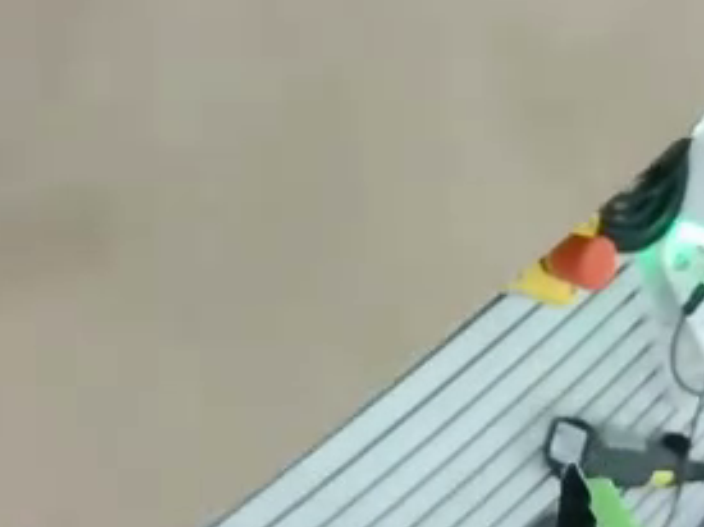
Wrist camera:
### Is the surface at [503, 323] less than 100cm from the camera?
Yes

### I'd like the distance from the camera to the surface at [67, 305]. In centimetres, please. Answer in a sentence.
That's 38.1cm.

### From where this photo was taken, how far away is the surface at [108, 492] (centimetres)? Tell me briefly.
40.9cm or so.

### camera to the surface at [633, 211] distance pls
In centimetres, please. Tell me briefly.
74.1cm from the camera.

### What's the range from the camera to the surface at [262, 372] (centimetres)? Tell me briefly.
Estimated at 44.3cm.

